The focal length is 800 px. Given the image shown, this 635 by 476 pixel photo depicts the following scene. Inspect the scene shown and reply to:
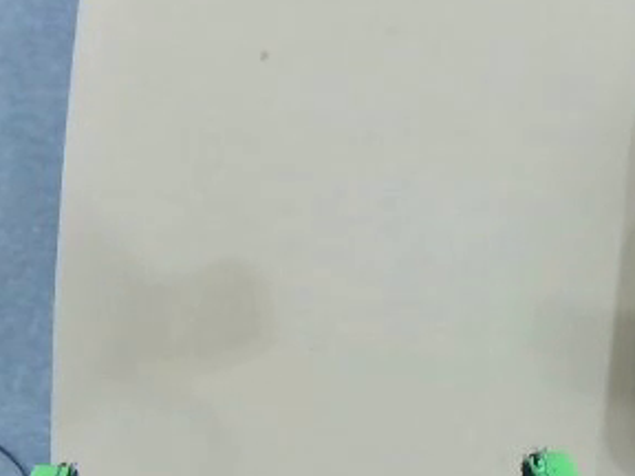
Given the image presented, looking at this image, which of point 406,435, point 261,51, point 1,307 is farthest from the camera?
point 1,307

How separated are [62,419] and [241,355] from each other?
0.273 ft

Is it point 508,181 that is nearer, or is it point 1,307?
point 508,181

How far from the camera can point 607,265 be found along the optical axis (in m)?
0.348

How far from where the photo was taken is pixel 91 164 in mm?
317

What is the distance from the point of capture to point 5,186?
1.172 m

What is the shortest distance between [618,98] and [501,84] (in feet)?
0.187

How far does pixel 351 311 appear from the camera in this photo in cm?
33.6

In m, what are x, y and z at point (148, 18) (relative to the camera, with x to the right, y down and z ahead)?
(-0.068, -0.089, 0.313)

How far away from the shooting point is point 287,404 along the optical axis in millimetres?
337

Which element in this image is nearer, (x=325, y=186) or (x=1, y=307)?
(x=325, y=186)

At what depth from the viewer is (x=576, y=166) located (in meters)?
0.341

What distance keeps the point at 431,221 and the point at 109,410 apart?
0.159 metres

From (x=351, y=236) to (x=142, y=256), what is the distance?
8.7cm

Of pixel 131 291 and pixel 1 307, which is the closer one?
pixel 131 291

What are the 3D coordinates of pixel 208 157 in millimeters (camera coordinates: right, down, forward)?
(-44, -33, 322)

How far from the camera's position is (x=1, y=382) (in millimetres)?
1199

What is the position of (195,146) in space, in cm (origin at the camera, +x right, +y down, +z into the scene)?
(-5.0, -3.7, 32.1)

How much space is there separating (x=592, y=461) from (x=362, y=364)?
0.412ft

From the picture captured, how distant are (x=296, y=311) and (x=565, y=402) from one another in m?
0.133

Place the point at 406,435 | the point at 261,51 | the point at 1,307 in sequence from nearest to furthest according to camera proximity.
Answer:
the point at 261,51
the point at 406,435
the point at 1,307

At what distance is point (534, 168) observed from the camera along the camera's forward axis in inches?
13.34

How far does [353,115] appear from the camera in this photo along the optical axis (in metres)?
0.327
